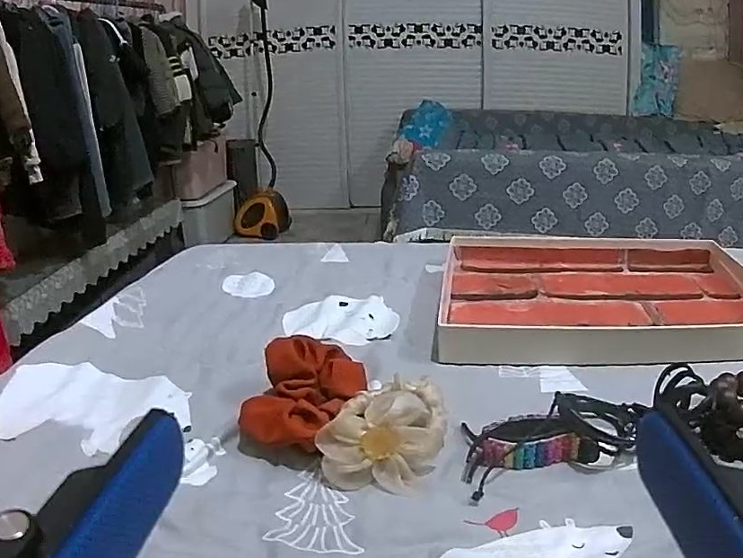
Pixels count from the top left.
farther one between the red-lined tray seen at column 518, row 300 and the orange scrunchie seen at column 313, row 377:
the red-lined tray
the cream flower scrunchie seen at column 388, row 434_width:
0.073 metres
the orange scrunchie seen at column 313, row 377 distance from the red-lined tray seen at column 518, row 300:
0.265 metres
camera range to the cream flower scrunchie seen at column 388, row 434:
0.306 metres
